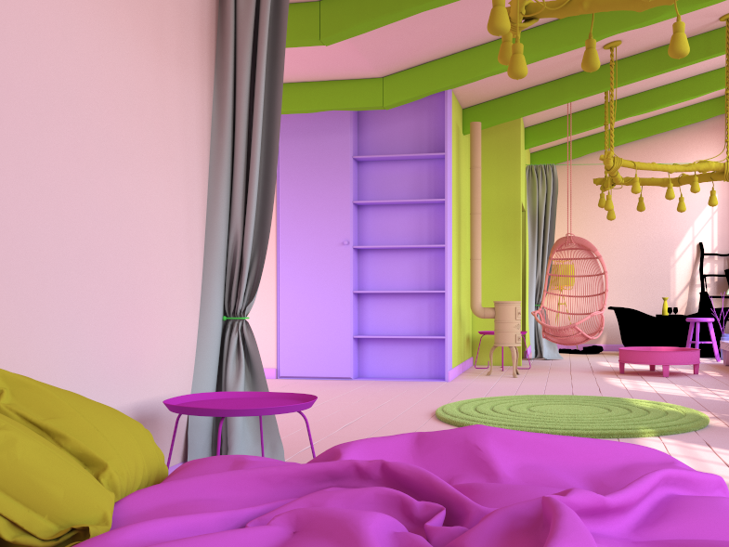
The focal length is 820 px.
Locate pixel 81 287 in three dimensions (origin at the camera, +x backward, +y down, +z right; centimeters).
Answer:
(-299, 5, -101)

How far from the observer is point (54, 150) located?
9.38 ft

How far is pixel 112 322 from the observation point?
3.19 m

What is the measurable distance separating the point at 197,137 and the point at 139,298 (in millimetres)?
930

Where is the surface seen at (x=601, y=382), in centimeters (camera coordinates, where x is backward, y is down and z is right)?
(-828, 111, 242)

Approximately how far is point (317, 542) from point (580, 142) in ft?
41.3

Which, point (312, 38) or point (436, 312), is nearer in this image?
point (312, 38)

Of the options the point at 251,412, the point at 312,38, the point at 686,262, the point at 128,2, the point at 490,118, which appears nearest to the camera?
the point at 251,412

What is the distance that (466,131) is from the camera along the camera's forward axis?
31.6 feet

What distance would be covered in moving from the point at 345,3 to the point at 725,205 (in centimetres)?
920

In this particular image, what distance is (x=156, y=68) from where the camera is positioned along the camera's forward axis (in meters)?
3.57

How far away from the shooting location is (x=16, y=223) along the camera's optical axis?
2657 mm

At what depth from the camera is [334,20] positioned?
580 centimetres

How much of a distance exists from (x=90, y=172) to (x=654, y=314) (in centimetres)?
1153

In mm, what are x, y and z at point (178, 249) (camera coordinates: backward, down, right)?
(-3739, -107, -832)

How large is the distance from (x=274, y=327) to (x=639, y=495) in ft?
24.0

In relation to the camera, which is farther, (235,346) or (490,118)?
(490,118)

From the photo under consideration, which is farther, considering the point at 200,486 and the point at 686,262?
the point at 686,262

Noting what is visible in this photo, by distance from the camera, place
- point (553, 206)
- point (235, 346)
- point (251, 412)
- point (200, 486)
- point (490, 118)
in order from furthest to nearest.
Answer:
1. point (553, 206)
2. point (490, 118)
3. point (235, 346)
4. point (251, 412)
5. point (200, 486)

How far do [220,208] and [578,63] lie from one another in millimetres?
6145

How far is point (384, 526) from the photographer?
156cm

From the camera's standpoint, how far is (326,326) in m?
8.67

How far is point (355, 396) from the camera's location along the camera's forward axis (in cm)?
719
